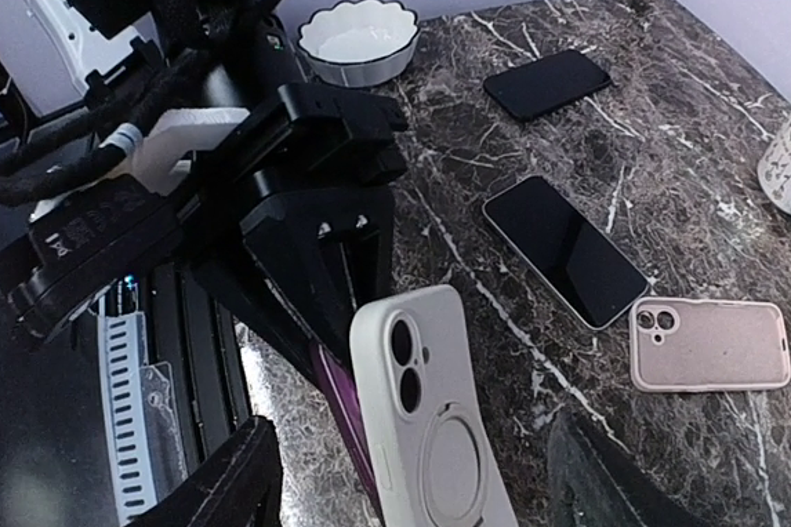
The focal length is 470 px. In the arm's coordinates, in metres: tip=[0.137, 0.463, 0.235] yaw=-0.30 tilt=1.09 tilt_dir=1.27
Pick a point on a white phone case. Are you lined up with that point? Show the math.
White phone case: at (436, 475)
Spot straight below the gripper: (416, 465)
Error right in the image ≈ 0.007 m
Error up in the image ≈ -0.002 m
Image right, in the arm's axes = (cos(yaw), sin(yaw)) = (cos(-0.30), sin(-0.30)) = (0.955, -0.296)
Image up, in the arm's axes = (-sin(yaw), cos(yaw)) = (0.296, 0.955)
Move = error right * image right + error up * image up = 0.007 * (0.955, -0.296) + (-0.002) * (0.296, 0.955) = (0.006, -0.004) m
Target = tip + move = (0.137, 0.463) + (0.006, -0.004) = (0.143, 0.459) m
Distance to move = sqrt(0.006^2 + (-0.004)^2) = 0.007 m
Lined up (within 0.02 m)? 0.007 < 0.02, so yes
